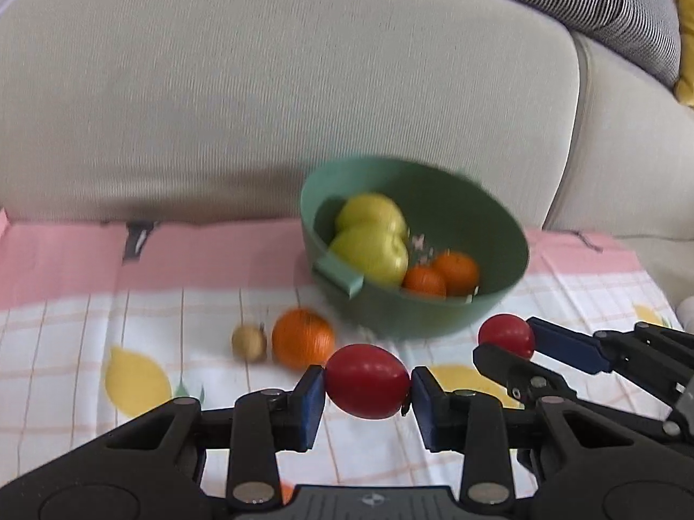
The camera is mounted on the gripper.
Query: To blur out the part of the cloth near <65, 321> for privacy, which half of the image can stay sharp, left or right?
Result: right
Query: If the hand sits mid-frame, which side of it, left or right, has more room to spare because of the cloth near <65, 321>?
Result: right
